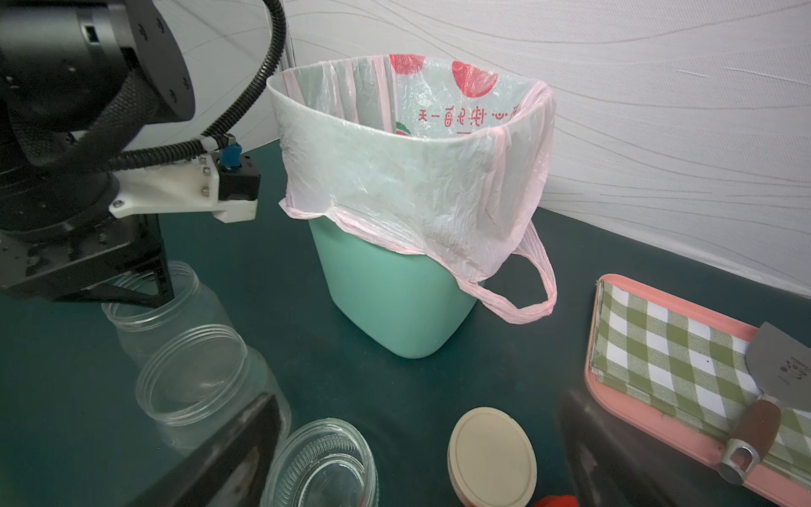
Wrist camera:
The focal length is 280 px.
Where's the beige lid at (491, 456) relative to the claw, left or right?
Right.
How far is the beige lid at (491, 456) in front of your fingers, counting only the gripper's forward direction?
9.5 centimeters.
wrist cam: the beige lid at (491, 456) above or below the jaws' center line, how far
Down: 19.6 centimeters.
